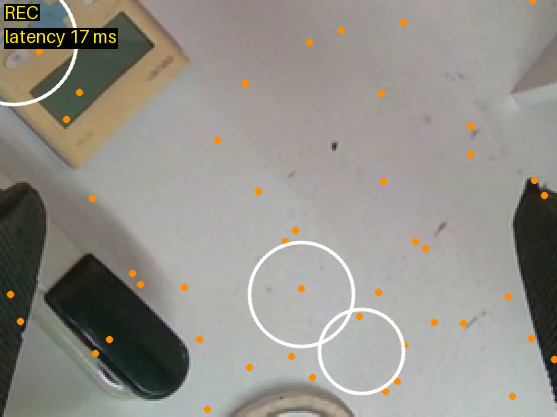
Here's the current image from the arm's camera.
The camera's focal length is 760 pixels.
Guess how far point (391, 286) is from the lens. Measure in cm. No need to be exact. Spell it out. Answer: forty-two centimetres
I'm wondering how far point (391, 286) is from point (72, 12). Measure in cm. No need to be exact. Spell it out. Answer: twenty-two centimetres
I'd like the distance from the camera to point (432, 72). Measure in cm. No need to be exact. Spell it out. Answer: forty-four centimetres
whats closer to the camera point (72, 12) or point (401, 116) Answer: point (72, 12)
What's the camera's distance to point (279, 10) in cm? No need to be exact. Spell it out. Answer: forty centimetres
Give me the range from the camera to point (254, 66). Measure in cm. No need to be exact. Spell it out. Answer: forty centimetres
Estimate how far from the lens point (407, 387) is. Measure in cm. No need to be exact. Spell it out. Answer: forty-two centimetres
